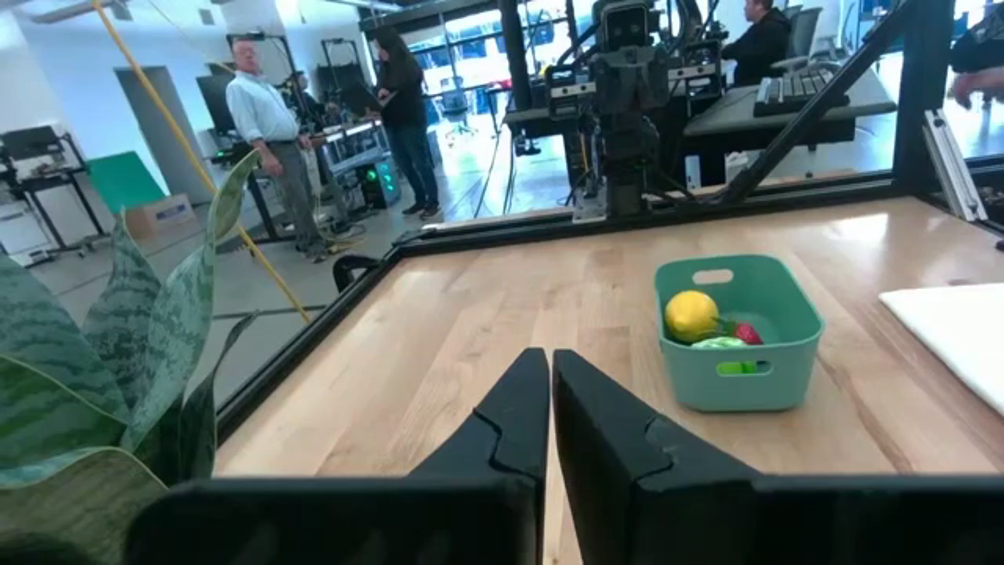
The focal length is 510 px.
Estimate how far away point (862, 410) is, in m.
0.33
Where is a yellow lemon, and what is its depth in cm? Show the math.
Pixel: (692, 311)
Endpoints: (665, 316), (717, 316)
Apparent size = 717 − 665 = 52 px
Real size ≈ 4.1 cm
Depth = focal length × real size / apparent size = 510 × 4.1 / 52 = 40.2 cm
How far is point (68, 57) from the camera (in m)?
4.72
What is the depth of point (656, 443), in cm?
6.6
